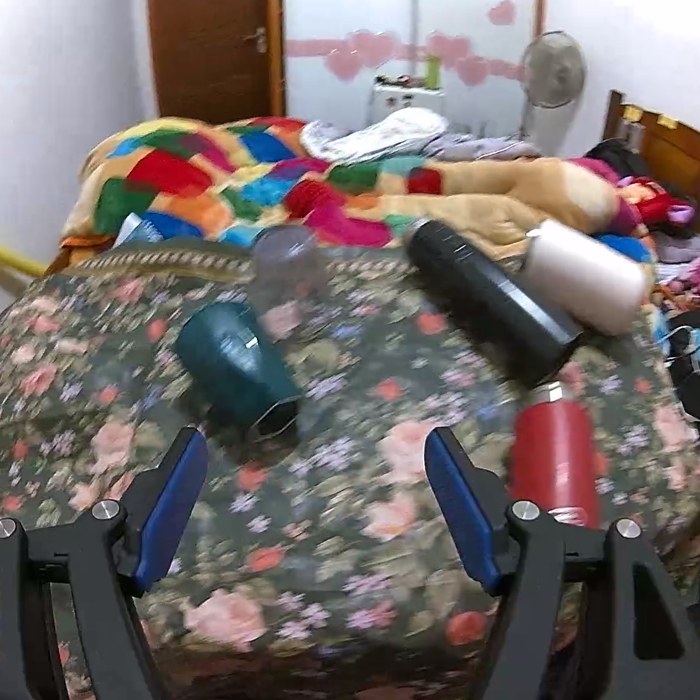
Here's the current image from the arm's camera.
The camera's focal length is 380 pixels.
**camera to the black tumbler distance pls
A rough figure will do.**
0.29m

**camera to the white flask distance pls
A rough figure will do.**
0.29m

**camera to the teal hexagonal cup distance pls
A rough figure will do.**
0.24m

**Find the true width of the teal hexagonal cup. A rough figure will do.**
0.06m

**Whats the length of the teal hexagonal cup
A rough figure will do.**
0.10m

